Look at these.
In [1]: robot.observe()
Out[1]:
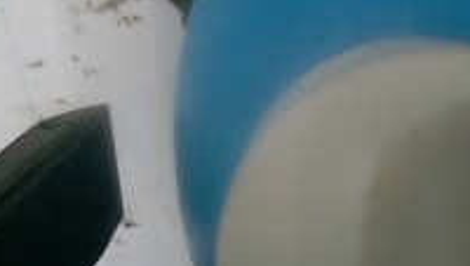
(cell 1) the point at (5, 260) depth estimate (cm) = 8
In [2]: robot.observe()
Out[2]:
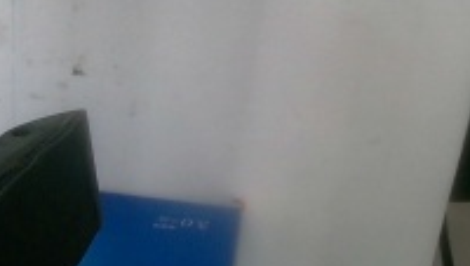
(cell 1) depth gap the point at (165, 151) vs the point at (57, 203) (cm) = 20
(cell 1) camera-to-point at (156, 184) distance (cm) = 30
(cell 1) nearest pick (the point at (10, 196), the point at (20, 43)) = point at (10, 196)
